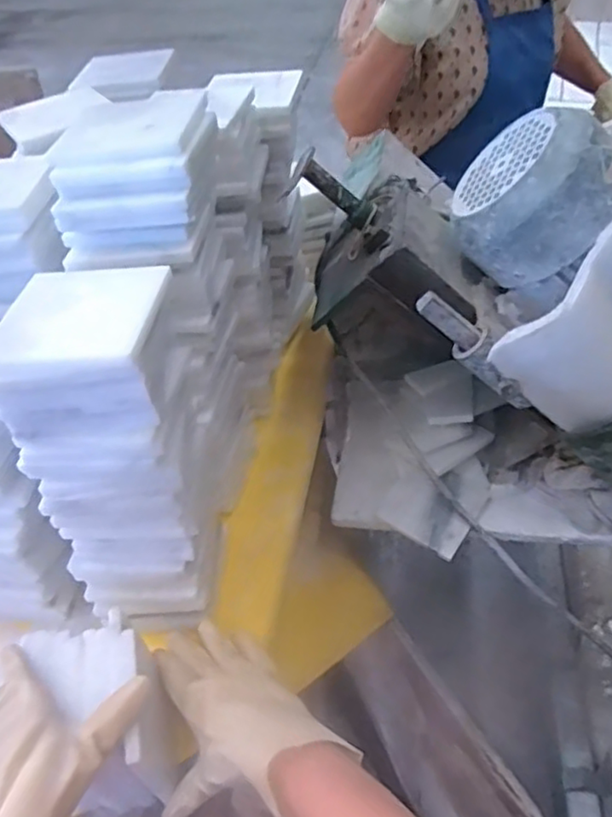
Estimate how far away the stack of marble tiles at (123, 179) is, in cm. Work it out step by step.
Endpoints: (158, 92), (156, 263)
True size ~ 13.2 cm
Size in pixels = sqrt((158 - 156)**2 + (263 - 92)**2) = 171 px
Focal length ~ 650 px
Depth = focal length * true size / size in pixels = 650 * 13.2 / 171 = 50.2 cm
